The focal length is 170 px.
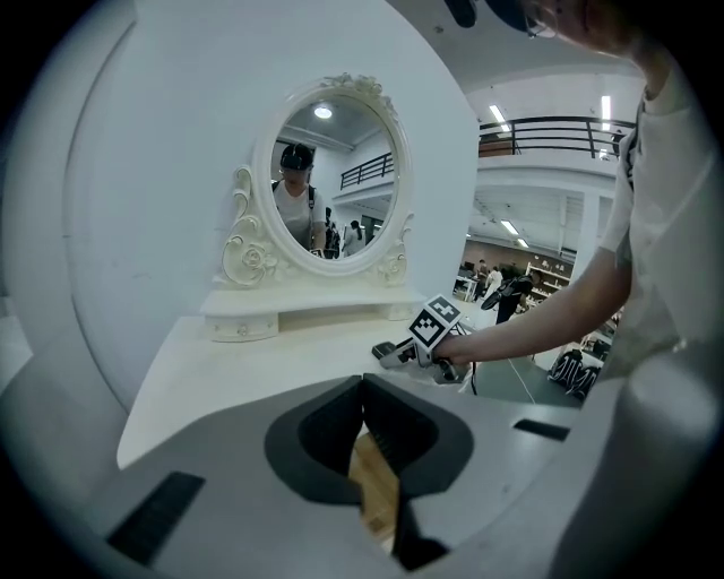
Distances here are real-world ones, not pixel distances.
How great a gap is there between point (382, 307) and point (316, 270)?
0.923 ft

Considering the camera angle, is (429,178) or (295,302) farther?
(429,178)

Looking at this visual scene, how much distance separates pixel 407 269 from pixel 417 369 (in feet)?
1.529

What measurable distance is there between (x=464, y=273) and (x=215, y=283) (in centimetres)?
517.1

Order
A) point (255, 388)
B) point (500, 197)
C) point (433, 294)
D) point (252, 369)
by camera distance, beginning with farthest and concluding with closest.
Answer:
point (500, 197)
point (433, 294)
point (252, 369)
point (255, 388)

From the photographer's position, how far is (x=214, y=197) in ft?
1.132

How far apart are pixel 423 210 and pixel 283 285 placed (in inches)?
25.16

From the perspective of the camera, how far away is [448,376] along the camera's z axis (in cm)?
29.3

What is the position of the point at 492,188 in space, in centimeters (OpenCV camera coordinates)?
(200.7, -154.2, 199.1)

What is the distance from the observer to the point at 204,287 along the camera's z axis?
39.8 centimetres

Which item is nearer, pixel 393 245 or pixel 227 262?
pixel 227 262

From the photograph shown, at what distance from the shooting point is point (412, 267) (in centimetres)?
75.6

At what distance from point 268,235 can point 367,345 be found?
0.400m

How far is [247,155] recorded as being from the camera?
33.4 cm

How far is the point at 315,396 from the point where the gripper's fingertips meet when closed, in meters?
0.045

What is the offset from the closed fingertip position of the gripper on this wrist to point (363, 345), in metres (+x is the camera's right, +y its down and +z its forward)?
(0.001, 0.099, 0.341)

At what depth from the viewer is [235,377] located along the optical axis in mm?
265

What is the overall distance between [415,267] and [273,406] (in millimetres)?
780

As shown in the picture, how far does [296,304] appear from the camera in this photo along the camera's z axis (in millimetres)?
417

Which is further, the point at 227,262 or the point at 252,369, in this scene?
the point at 227,262

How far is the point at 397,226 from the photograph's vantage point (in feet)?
2.080

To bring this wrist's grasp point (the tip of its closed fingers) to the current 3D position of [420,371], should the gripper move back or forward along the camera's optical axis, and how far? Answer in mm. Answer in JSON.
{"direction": "forward", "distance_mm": 259}

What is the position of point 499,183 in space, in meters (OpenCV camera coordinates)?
(1.968, -1.502, 1.796)

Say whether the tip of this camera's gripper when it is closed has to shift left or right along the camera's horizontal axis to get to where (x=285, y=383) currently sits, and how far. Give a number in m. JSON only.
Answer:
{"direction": "left", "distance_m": 0.149}

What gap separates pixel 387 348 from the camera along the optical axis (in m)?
0.419

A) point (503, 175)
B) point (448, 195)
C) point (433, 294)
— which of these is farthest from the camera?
point (503, 175)

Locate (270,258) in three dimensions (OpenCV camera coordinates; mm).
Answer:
(-251, -88, 445)
